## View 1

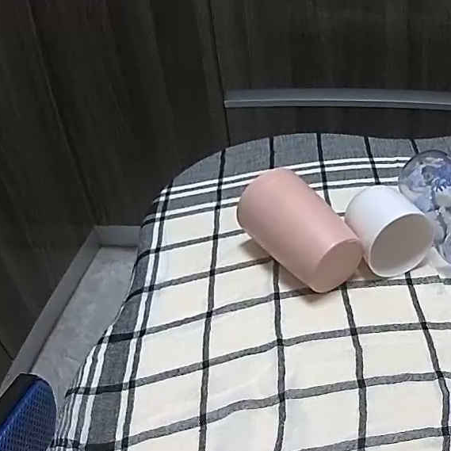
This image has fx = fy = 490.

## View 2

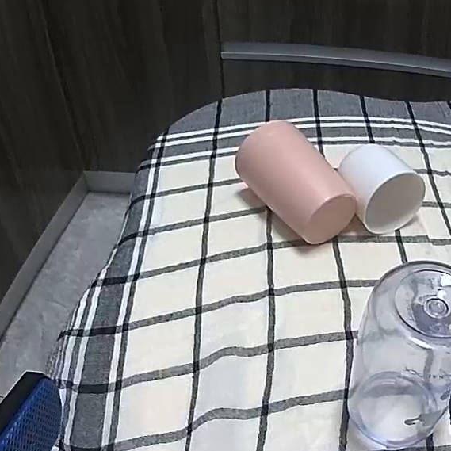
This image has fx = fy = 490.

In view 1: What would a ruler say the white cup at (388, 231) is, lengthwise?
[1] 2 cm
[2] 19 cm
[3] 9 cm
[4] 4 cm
[3]

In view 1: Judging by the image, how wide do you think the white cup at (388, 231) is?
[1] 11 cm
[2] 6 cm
[2]

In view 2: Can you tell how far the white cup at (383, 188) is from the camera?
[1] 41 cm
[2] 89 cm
[1]

